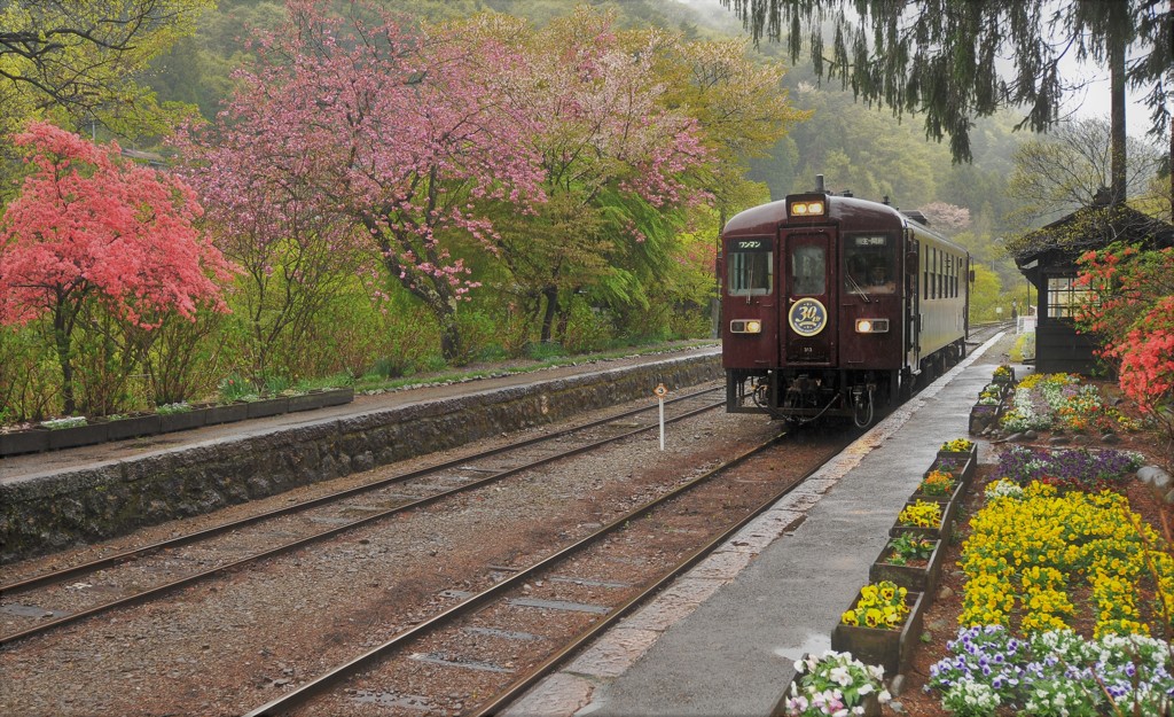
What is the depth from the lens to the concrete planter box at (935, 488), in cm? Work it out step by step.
Opposite edges: (915, 489), (960, 494)
Real size across the line of sight ≈ 30.8 cm
Size in pixels = √((960 - 915)² + (494 - 489)²) = 45 px
Focal length ≈ 960 px
Depth = focal length · real size / size in pixels = 960 · 30.8 / 45 = 657.1 cm
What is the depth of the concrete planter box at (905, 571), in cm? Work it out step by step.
Opposite edges: (869, 567), (940, 567)
Real size across the line of sight ≈ 35.7 cm
Size in pixels = 940 - 869 = 71 px
Depth = focal length · real size / size in pixels = 960 · 35.7 / 71 = 482.7 cm
